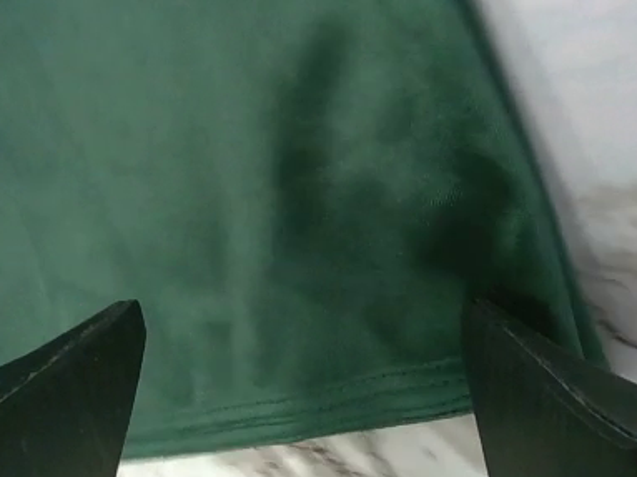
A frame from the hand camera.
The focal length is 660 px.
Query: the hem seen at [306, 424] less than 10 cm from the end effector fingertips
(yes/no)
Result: Yes.
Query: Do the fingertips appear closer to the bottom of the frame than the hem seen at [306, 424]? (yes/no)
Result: No.
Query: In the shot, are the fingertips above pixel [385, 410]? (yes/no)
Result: Yes.
